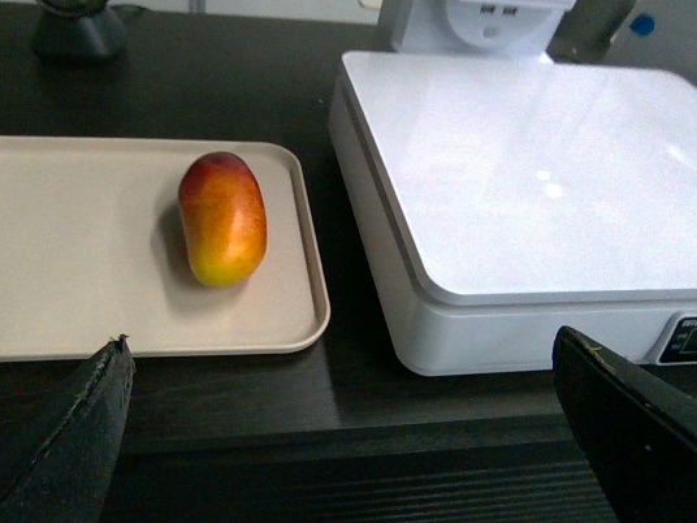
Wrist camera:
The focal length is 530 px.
The distance separating the dark red mango at (221, 217) from the fingertips is 0.26 m.
The axial distance from the jaws to the beige tray at (20, 241) is 0.25 m.
To line up with the beige tray at (20, 241), the gripper must shift left.
